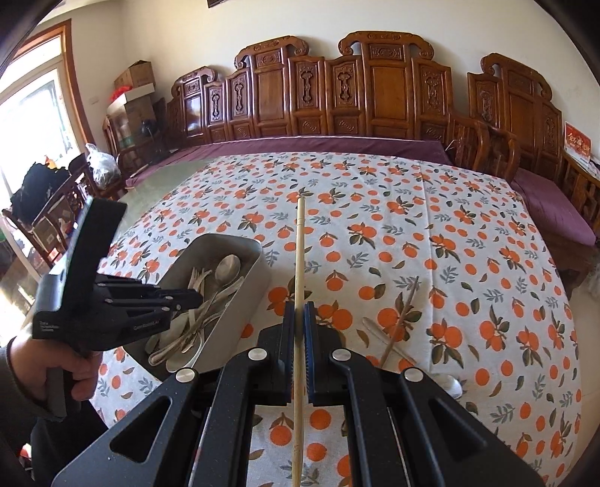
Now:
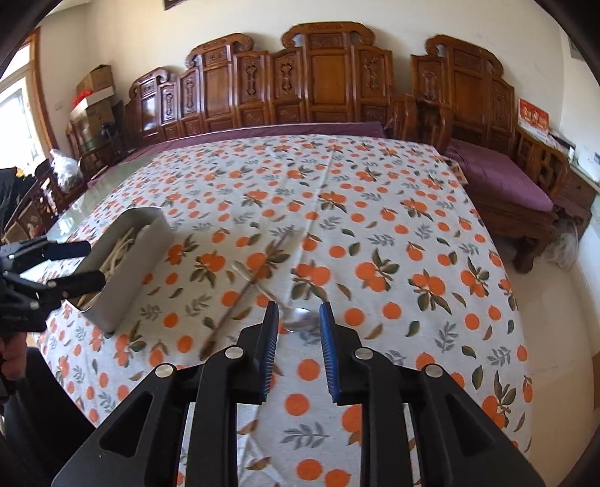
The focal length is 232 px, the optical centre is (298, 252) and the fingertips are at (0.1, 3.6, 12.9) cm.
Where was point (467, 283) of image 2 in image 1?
[552, 336]
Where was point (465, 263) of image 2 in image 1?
[550, 317]
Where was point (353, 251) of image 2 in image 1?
[474, 309]
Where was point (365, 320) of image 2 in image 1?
[490, 379]
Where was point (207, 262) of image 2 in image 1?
[328, 316]
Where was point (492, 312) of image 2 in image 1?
[565, 362]
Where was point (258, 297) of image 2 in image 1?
[399, 362]
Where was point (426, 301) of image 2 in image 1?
[528, 357]
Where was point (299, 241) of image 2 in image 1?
[427, 296]
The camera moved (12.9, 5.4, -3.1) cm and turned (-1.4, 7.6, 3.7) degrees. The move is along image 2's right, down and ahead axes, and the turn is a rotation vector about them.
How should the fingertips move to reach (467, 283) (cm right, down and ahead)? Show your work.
Same point in image 1: (552, 336)
Lens distortion: too large to triangulate
Depth by eye ≈ 23.1 cm
Right of the camera ≈ 21.1 cm
Down from the camera ≈ 3.8 cm
Offset = (right, down, depth) − fingertips = (21.1, 3.8, 23.1) − (0.1, 3.6, 12.9) = (21.0, 0.2, 10.2) cm
Between the fingers? no
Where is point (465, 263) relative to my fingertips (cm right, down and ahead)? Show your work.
Same point in image 1: (550, 317)
Lens distortion: too large to triangulate
Depth by eye ≈ 25.2 cm
Right of the camera ≈ 22.4 cm
Down from the camera ≈ 1.4 cm
Offset = (right, down, depth) − fingertips = (22.4, 1.4, 25.2) − (0.1, 3.6, 12.9) = (22.3, -2.2, 12.3) cm
Between the fingers? no
